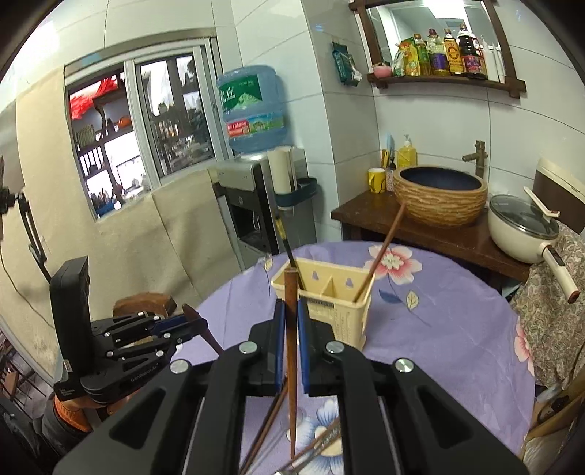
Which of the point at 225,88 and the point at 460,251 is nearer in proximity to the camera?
the point at 460,251

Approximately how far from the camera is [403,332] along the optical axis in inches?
14.45

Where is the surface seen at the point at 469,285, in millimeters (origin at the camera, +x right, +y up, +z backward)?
(416, -90, -398)

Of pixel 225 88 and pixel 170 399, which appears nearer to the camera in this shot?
pixel 170 399

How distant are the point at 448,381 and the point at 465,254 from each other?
432mm

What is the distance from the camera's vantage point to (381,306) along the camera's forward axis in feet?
1.44

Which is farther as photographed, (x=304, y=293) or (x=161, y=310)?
(x=161, y=310)

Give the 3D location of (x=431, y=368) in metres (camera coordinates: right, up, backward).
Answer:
(0.236, -0.204, -0.284)

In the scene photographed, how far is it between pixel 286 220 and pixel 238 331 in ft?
2.05

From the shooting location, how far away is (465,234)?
1.901 ft

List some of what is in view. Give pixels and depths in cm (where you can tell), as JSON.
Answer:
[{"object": "holder", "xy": [329, 303], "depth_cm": 28.8}, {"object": "brown chopstick", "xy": [290, 351]}]

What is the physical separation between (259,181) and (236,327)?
0.56m

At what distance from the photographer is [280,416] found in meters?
0.28

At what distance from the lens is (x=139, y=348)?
141 mm

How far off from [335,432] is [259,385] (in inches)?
11.50

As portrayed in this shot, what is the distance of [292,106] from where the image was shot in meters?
0.84

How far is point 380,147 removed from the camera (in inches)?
41.07

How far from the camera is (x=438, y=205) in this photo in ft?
1.89
